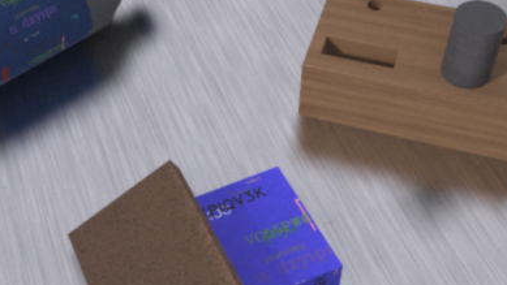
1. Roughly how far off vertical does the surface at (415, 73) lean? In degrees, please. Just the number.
90
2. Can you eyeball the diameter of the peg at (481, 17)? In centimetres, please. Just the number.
3.1
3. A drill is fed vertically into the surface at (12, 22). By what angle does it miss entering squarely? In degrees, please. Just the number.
45
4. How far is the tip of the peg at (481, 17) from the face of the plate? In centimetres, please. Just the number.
4.6
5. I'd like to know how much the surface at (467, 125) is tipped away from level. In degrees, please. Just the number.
90
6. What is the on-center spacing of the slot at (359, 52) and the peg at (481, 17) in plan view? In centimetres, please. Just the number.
6.8
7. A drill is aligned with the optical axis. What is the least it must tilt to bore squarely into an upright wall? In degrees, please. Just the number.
50
